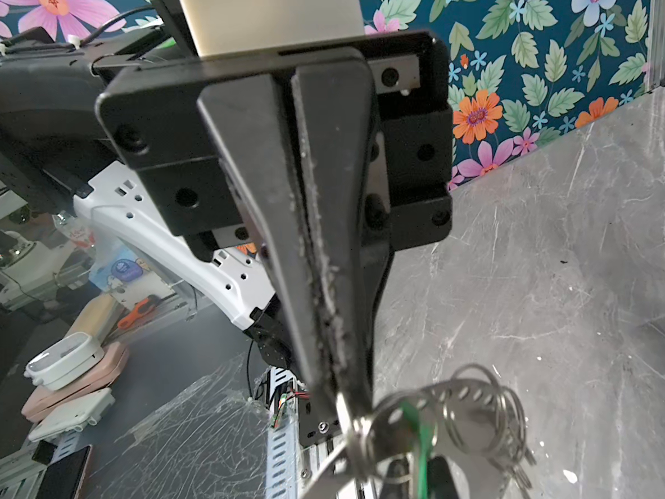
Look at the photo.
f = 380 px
[request] From point <16, 110>, how far is point <663, 368> (inches)?
[reply] 22.9
[request] Estimate, in the real 3D scene, the distance from point <203, 325> to point <270, 247>. I need it in inches.
[reply] 28.0
[request] Say whether point <489, 158> is located less than 42 inches from the camera that shot this.
[reply] yes
[request] Relative to the camera, is point <203, 325> nearer than point <270, 247>?
[reply] no
